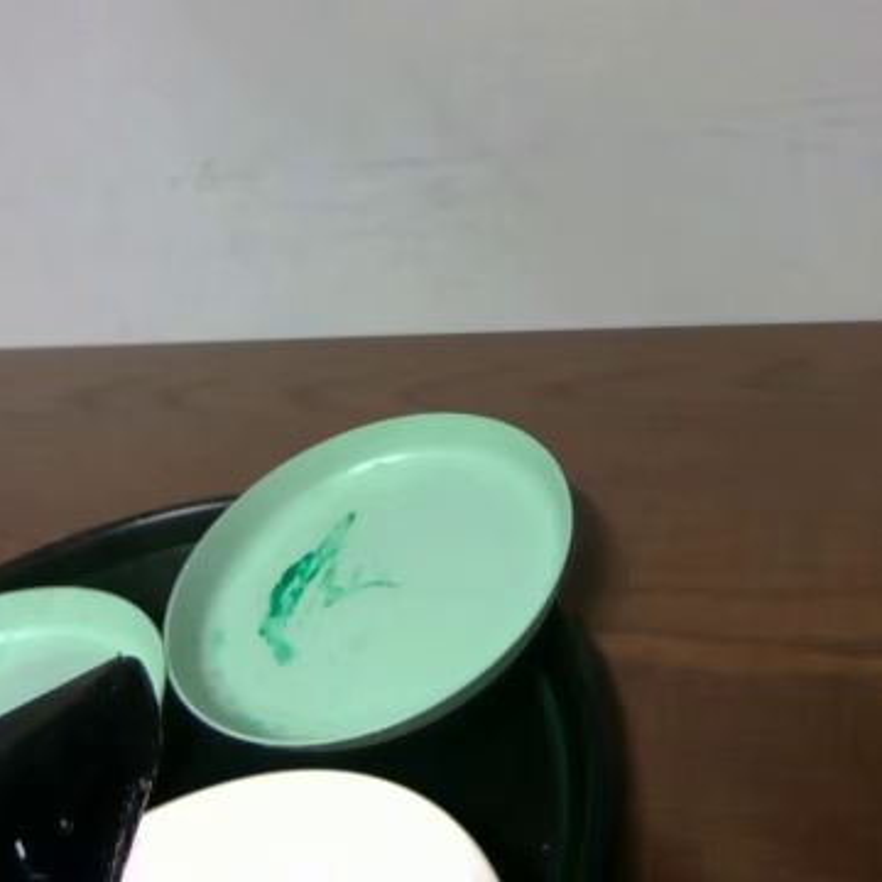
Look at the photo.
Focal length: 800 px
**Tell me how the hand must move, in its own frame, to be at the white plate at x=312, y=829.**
7.3 centimetres to the left, then 15.0 centimetres down, then 10.8 centimetres forward

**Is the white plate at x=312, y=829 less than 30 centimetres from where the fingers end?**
Yes

